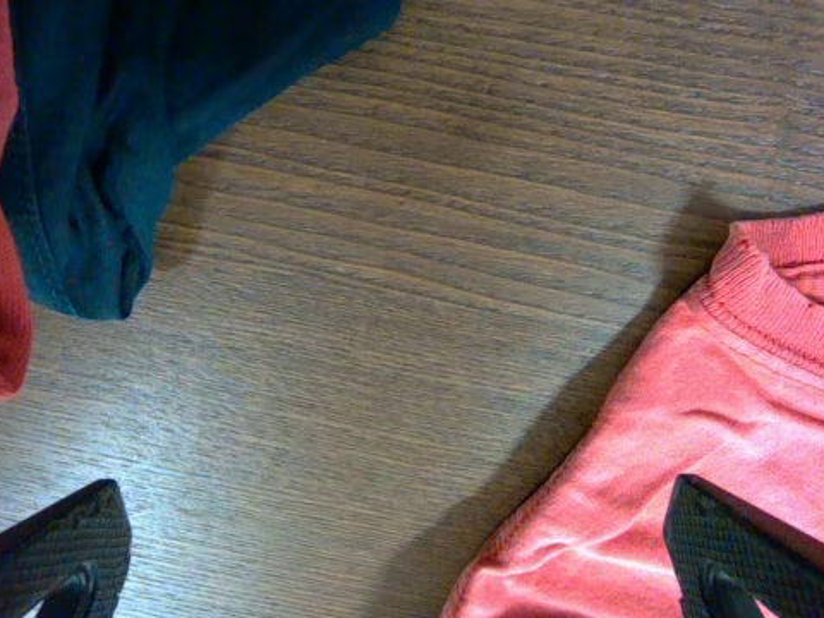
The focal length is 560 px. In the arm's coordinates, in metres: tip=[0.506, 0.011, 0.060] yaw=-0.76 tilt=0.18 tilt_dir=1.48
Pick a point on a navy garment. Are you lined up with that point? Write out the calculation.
Navy garment: at (146, 71)
Going straight down, the gripper lands at: (425, 356)
Gap right in the image: about -0.061 m
Gap up in the image: about 0.073 m
Image right, in the arm's axes = (cos(yaw), sin(yaw)) = (cos(-0.76), sin(-0.76)) = (0.725, -0.689)
Image up, in the arm's axes = (-sin(yaw), cos(yaw)) = (0.689, 0.725)
Move = gap right * image right + gap up * image up = -0.061 * (0.725, -0.689) + 0.073 * (0.689, 0.725) = (0.006, 0.095) m
Goal = tip + move = (0.506, 0.011) + (0.006, 0.095) = (0.512, 0.106) m
Length of the move = sqrt(0.006^2 + 0.095^2) = 0.095 m
Lined up (within 0.02 m)? 0.095 >= 0.02, so no
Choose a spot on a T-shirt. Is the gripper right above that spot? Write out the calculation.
T-shirt: at (780, 397)
Going straight down, the gripper lands at: (425, 356)
Gap right in the image: about 0.095 m
Gap up in the image: about -0.006 m
Image right, in the arm's axes = (cos(yaw), sin(yaw)) = (cos(-0.76), sin(-0.76)) = (0.725, -0.689)
Image up, in the arm's axes = (-sin(yaw), cos(yaw)) = (0.689, 0.725)
Move = gap right * image right + gap up * image up = 0.095 * (0.725, -0.689) + (-0.006) * (0.689, 0.725) = (0.065, -0.070) m
Goal = tip + move = (0.506, 0.011) + (0.065, -0.070) = (0.571, -0.059) m
Length of the move = sqrt(0.065^2 + (-0.070)^2) = 0.096 m
Lined up (within 0.02 m)? 0.096 >= 0.02, so no
